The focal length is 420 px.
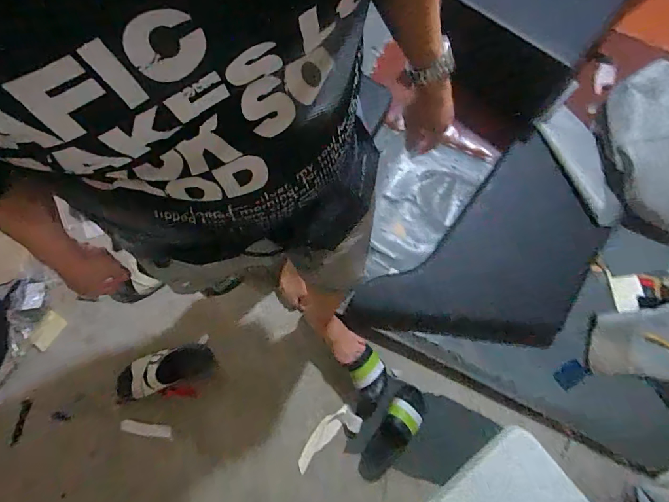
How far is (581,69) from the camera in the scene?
4.678ft

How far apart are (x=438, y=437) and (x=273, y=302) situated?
1.888 feet

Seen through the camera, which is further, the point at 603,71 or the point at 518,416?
the point at 603,71

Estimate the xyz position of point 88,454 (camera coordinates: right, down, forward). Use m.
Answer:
(-0.634, 0.520, 1.117)

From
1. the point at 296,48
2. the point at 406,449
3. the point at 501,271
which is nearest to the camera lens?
the point at 296,48

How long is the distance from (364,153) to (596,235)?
3.156 feet

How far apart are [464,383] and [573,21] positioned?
1032 mm

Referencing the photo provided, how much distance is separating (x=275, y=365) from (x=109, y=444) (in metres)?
0.465

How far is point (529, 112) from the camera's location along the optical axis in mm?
1272

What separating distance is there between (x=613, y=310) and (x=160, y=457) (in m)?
1.302

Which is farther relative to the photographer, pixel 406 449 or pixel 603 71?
pixel 603 71

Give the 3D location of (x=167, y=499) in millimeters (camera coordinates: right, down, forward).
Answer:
(-423, 625, 1111)

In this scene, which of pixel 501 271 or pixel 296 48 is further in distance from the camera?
pixel 501 271

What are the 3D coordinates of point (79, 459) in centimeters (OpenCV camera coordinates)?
(-65.4, 52.9, 111.2)

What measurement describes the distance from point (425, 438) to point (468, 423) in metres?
0.134

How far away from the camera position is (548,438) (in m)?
1.172

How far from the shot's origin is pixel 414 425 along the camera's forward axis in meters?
1.141

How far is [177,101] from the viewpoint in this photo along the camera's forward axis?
0.231m

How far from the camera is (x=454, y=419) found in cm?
118.2

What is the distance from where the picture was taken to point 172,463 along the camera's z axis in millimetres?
1132

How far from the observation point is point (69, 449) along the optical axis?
1115mm

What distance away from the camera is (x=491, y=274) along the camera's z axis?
124.9 cm

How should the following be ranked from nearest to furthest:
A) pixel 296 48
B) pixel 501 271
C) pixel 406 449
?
pixel 296 48, pixel 406 449, pixel 501 271
